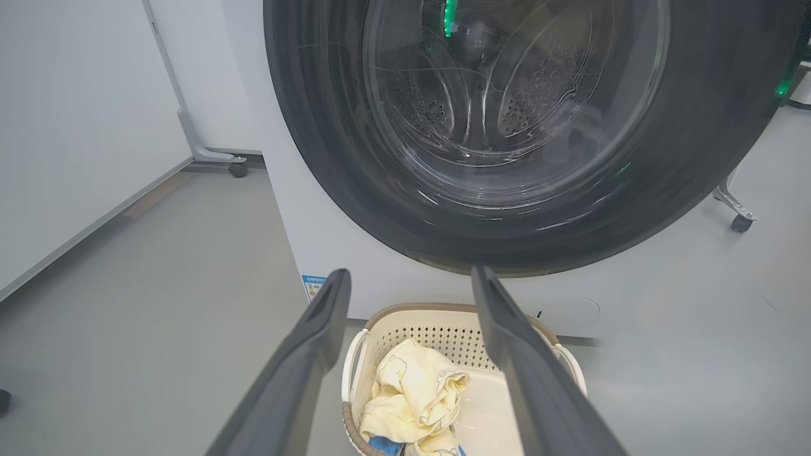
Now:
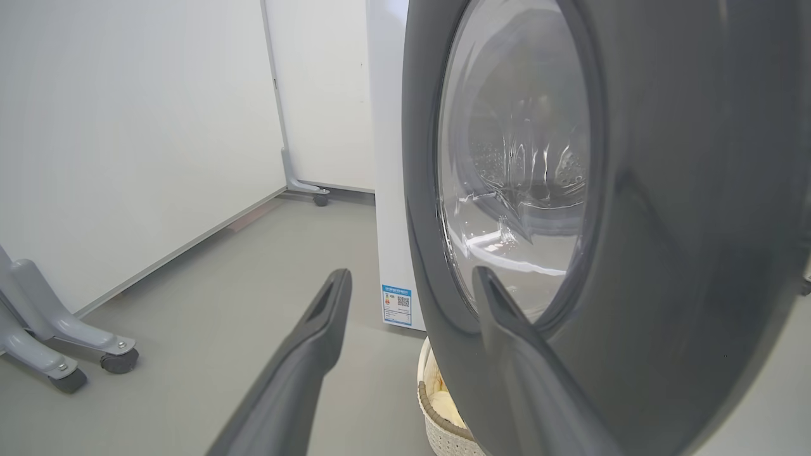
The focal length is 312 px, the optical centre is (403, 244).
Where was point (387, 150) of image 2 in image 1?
[269, 106]
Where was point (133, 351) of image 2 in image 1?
[3, 391]
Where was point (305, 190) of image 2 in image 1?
[217, 160]
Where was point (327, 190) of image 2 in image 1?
[243, 157]
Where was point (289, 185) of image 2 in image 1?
[195, 155]
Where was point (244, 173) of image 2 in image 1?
[129, 146]
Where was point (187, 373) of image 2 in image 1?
[73, 411]
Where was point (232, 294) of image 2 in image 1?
[128, 300]
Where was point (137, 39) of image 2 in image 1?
out of view
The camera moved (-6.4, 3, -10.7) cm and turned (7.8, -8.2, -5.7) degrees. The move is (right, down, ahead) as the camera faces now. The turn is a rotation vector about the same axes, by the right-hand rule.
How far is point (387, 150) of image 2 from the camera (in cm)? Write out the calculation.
Match in image 1: (269, 106)
Lens distortion: small
With the camera's turn undone = (269, 106) rotated by (-7.8, 8.2, 5.7) degrees = (335, 150)
Parallax in x = 335 − 387 = -52 px
Pixels from centre = 335 − 403 = -68 px
Depth = (focal length × move right − pixels from centre × move ahead) / parallax = (312 × (-6.4) − (-68) × (-10.7)) / (-52) = (-1996.8 − 727.6) / (-52) = -2724.4 / (-52) = 52.4 cm
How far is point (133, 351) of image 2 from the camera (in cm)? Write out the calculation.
Match in image 1: (3, 391)
Lens distortion: too large to triangulate
Estimated depth ≈ 66.3 cm
